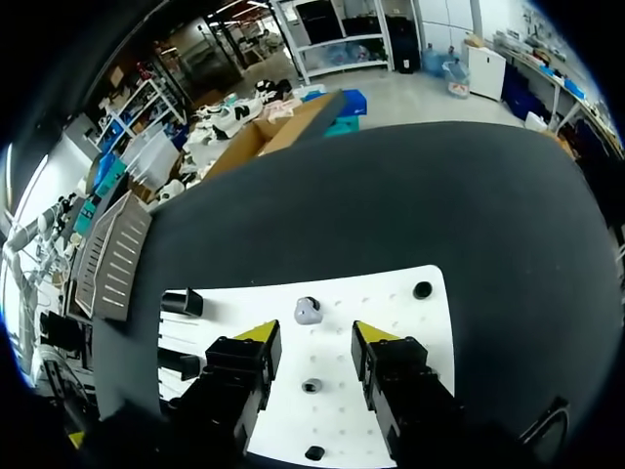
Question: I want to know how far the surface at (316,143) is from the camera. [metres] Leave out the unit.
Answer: 0.247

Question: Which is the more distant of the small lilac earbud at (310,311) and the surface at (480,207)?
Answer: surface at (480,207)

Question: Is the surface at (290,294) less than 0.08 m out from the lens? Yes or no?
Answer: No.

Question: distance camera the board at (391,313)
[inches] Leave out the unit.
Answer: 5.2

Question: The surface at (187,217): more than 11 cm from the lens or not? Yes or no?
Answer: Yes.

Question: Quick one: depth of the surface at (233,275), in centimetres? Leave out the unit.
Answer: 19.2

